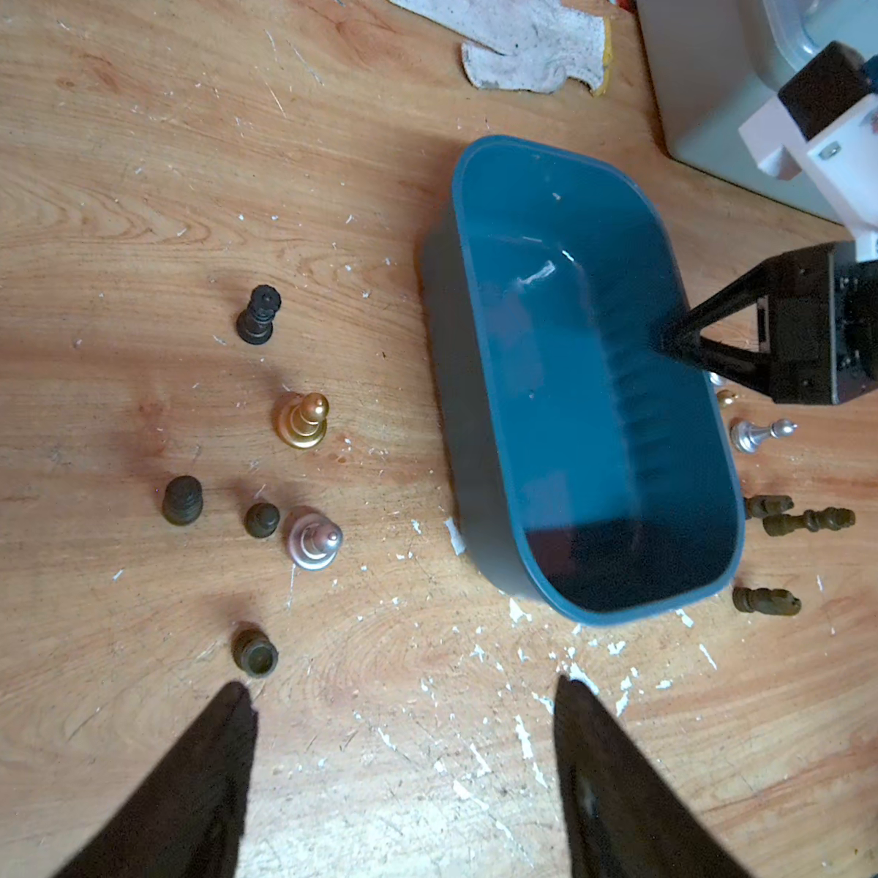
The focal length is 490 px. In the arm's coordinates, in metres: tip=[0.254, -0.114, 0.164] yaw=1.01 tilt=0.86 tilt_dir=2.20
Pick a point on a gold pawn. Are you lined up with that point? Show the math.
Gold pawn: at (304, 415)
Where the gripper would land if lowered straight down: (277, 645)
Offset right in the picture ≈ 0.008 m
Offset up in the picture ≈ 0.097 m
Picture right, in the arm's axes = (cos(yaw), sin(yaw)) = (cos(1.01), sin(1.01)) = (0.532, 0.847)
Picture up, in the arm's axes = (-sin(yaw), cos(yaw)) = (-0.847, 0.532)
Move = offset right * picture right + offset up * picture up = 0.008 * (0.532, 0.847) + 0.097 * (-0.847, 0.532) = (-0.078, 0.058) m
New position = tip + move = (0.254, -0.114) + (-0.078, 0.058) = (0.176, -0.056) m
Length of the move = sqrt((-0.078)^2 + 0.058^2) = 0.097 m
Lined up (within 0.02 m)? 0.097 >= 0.02, so no
